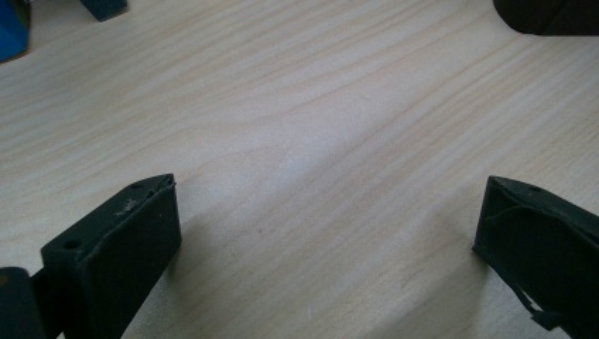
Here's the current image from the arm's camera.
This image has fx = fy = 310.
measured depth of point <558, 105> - 12.3 centimeters
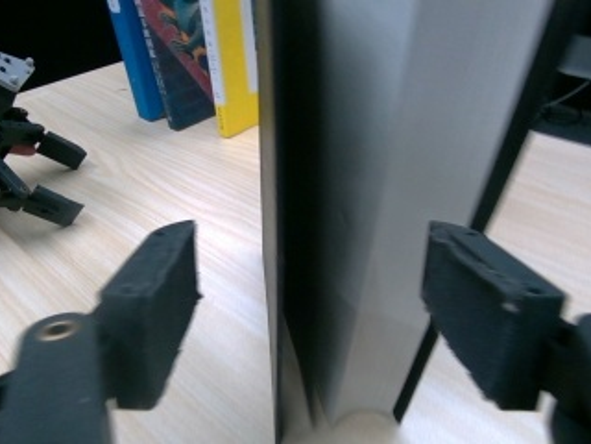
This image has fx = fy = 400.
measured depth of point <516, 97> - 11.4 centimeters
